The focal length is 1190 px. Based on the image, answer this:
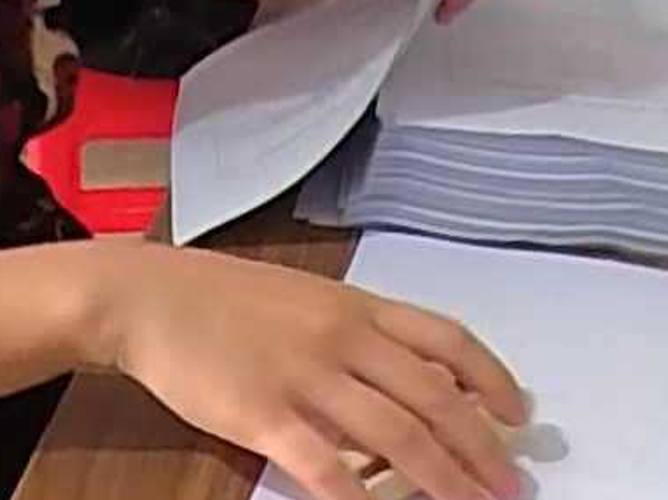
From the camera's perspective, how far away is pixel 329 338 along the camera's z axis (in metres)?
0.404

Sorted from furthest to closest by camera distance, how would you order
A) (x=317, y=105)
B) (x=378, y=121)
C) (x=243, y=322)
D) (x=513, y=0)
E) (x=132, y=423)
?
(x=513, y=0) > (x=317, y=105) > (x=378, y=121) > (x=132, y=423) > (x=243, y=322)

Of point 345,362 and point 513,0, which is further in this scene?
point 513,0

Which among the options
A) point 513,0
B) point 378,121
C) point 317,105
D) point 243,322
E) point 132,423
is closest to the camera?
point 243,322

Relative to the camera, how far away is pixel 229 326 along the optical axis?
396mm

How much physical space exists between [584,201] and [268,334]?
0.809 ft

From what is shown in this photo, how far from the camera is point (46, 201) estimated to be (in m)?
0.737

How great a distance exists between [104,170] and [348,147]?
1503mm

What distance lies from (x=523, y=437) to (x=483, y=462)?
46 mm

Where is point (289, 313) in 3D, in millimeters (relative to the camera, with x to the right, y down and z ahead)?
(-15, 22, 403)

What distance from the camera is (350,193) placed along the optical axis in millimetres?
593

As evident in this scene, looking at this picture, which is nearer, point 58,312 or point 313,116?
point 58,312

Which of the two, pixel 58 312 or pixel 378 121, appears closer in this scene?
pixel 58 312

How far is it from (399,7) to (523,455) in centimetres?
36.5

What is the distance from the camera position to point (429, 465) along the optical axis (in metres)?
0.403

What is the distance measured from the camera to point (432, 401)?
0.407m

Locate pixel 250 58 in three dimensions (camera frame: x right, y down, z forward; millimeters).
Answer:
(-59, -138, 867)

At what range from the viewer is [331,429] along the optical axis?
40.2 centimetres

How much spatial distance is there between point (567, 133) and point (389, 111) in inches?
3.44

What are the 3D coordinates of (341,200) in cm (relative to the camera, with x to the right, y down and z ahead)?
(0.4, -2.5, 59.7)

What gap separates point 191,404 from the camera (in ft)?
1.327

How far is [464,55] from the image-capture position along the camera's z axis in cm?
63.8

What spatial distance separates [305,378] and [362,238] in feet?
0.664
